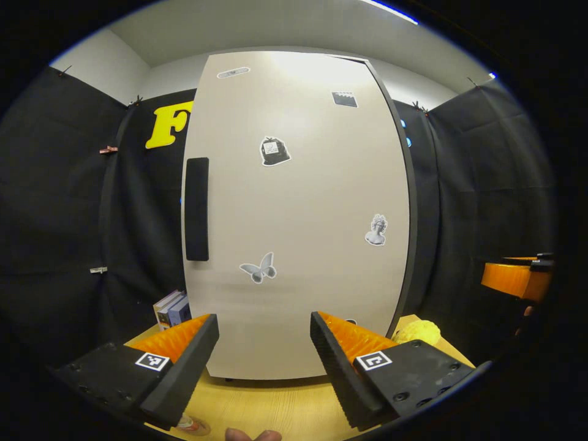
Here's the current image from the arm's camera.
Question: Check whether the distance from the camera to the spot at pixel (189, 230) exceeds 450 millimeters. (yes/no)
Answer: No.

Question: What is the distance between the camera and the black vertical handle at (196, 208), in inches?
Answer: 11 inches or so.

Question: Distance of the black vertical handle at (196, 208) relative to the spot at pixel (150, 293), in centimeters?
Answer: Straight line: 85 centimeters.

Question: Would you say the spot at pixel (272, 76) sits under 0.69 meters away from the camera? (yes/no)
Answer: Yes.

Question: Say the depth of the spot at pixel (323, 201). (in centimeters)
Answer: It's 30 centimeters away.

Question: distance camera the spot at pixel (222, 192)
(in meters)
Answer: Maybe 0.29 meters.

